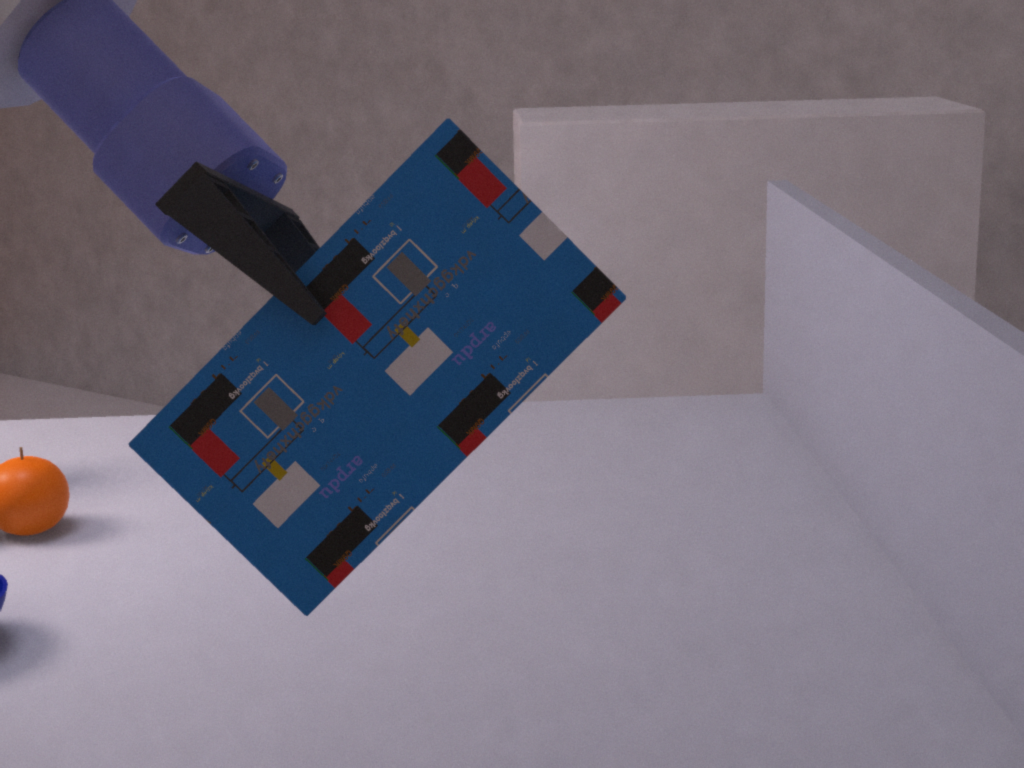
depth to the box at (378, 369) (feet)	2
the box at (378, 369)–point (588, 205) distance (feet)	5
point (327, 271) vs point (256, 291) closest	point (327, 271)
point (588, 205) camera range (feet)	6
